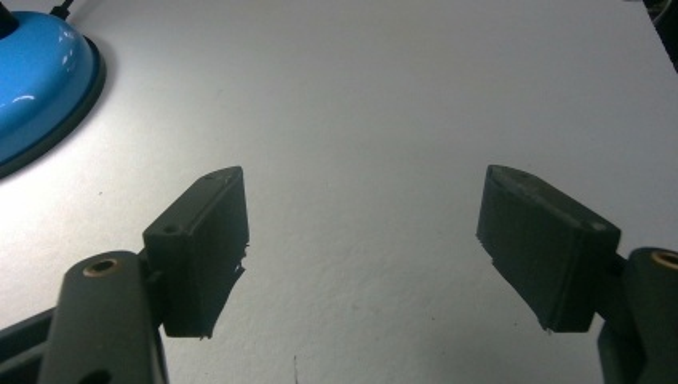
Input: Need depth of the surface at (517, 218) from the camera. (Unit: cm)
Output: 8.4 cm.
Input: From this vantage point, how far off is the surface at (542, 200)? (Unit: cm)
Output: 7.7 cm.
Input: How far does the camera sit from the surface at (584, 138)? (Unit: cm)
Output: 16.5 cm.
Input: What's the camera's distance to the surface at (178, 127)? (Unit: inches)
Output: 7.5 in.
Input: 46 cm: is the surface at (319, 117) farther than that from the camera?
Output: Nope.
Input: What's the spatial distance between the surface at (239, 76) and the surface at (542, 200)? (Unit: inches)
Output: 7.2 in.
